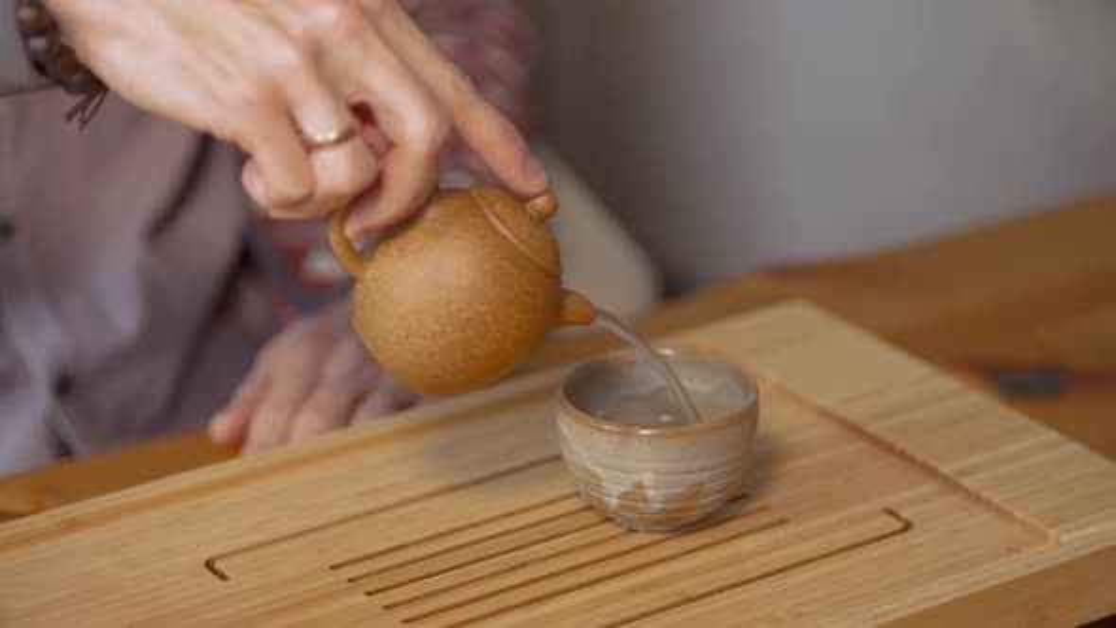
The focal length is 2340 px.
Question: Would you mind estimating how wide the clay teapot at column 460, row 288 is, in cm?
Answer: Somewhere near 7.6 cm.

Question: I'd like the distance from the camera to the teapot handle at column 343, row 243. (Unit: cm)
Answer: Depth: 84.1 cm.

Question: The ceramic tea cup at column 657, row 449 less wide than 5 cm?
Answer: No.

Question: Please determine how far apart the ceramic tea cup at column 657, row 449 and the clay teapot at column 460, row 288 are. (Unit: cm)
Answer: About 9.1 cm, straight-line.

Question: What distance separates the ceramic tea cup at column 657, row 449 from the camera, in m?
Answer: It's about 0.834 m away.

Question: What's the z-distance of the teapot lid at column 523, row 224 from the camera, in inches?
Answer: 32.9 in or so.

